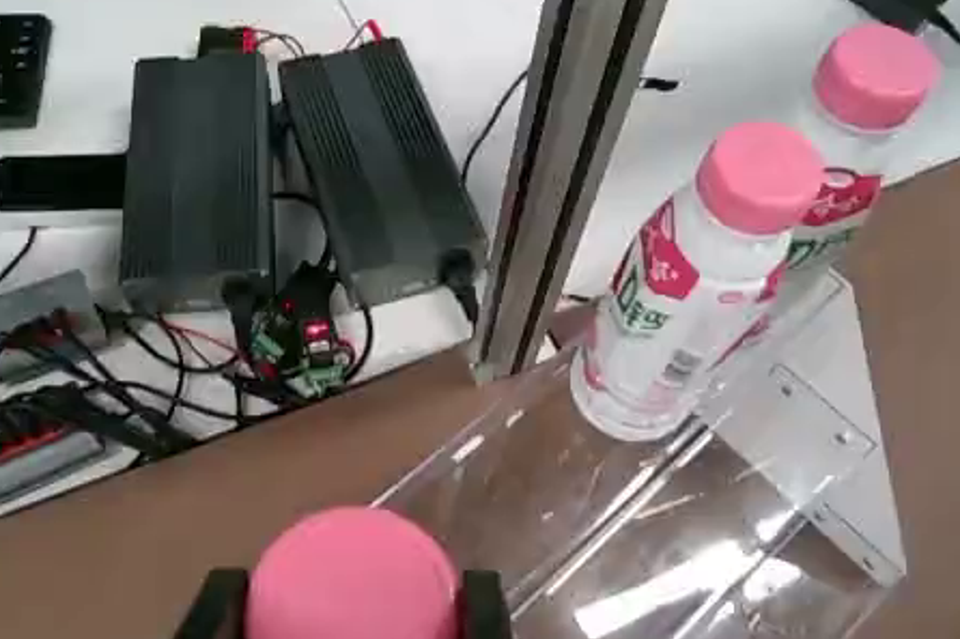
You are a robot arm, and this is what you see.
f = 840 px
The bottle at pixel [707, 254] stays put; to reach it, must the pink cap at pixel [351, 620] move farther from the camera or closer to it? Farther.
Is the 0.08m opening of the gripper wide enough for the bottle at pixel [707, 254]? (Y/N) Y.
I'm trying to figure out the layout here. Is the bottle at pixel [707, 254] on the left or the right of the pink cap at pixel [351, 620] in the photo? Right.
As the frame is displayed, does the bottle at pixel [707, 254] sit down or up from the pink cap at pixel [351, 620]? Up.
